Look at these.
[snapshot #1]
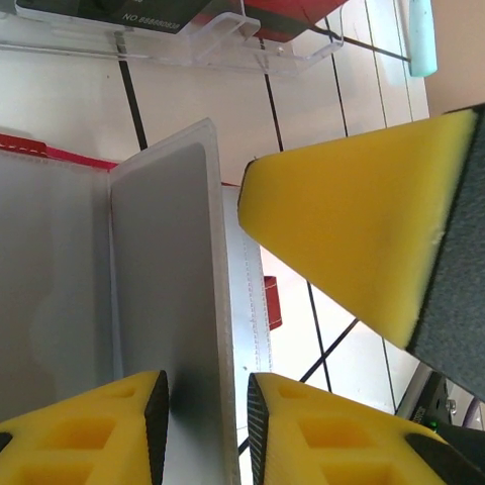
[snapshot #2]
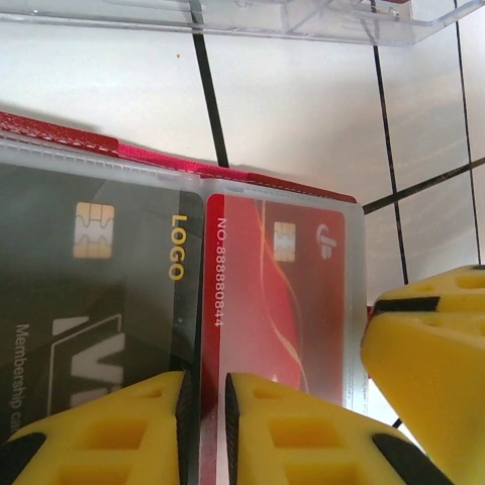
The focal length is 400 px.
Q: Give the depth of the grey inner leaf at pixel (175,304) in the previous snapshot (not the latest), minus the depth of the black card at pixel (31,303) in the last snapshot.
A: 1 in
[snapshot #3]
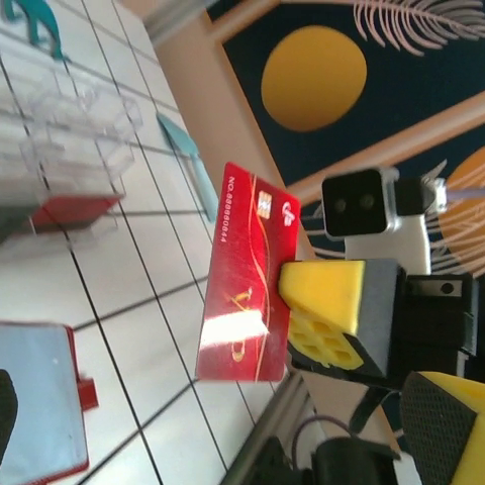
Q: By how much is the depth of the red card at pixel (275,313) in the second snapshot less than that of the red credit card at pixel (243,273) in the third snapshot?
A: 2 in
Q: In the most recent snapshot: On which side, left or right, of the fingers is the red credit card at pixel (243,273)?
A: Right
